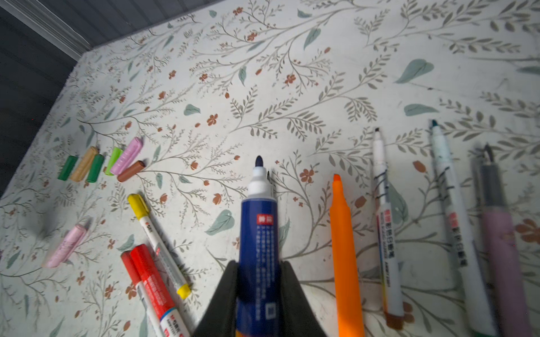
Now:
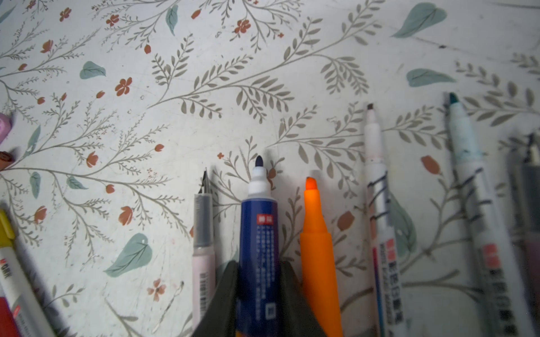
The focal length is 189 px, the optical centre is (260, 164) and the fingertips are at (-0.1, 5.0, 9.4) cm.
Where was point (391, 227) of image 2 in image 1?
[388, 203]
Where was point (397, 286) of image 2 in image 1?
[391, 236]
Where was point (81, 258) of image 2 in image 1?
[190, 224]
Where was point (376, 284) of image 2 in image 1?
[378, 237]
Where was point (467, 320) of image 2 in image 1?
[441, 262]
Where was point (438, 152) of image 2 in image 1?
[425, 158]
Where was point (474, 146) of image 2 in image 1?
[445, 153]
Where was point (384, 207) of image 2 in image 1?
[383, 190]
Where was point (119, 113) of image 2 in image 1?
[210, 136]
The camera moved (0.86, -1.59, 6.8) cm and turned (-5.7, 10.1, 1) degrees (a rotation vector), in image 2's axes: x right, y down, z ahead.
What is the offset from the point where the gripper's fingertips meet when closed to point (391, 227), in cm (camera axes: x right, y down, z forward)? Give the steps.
In image 1: (388, 203)
Lens distortion: small
Without the rotation = (388, 203) rotated by (5.7, -10.1, -1) degrees = (343, 179)
Disparity in x = 343 - 391 = -48 px
Pixels from centre = 343 - 260 = 83 px
Depth = (focal length * move right - pixels from centre * move ahead) / disparity = (189 * 0.86 - 83 * 6.8) / (-48) = (162.54 - 564.4) / (-48) = -401.86 / (-48) = 8.4 cm
Right of the camera: about 5.8 cm
Down from the camera: about 2.6 cm
From the fingertips = (right, down, depth) - fingertips = (5.8, 2.6, 8.4) - (-0.1, 5.0, 9.4) = (5.9, -2.4, -1.0) cm
Between the fingers? no
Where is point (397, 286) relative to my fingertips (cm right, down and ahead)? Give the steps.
In image 1: (391, 236)
Lens distortion: small
Without the rotation = (391, 236) rotated by (5.7, -10.1, -1) degrees = (345, 208)
Disparity in y = 208 - 286 = -78 px
Pixels from centre = 208 - 164 = 44 px
Depth = (focal length * move down - pixels from centre * move ahead) / disparity = (189 * (-1.59) - 44 * 6.8) / (-78) = (-300.51 - 299.2) / (-78) = -599.71 / (-78) = 7.7 cm
Right of the camera: about 5.6 cm
Down from the camera: about 4.6 cm
From the fingertips = (right, down, depth) - fingertips = (5.6, 4.6, 7.7) - (-0.1, 5.0, 9.4) = (5.7, -0.4, -1.7) cm
Between the fingers? no
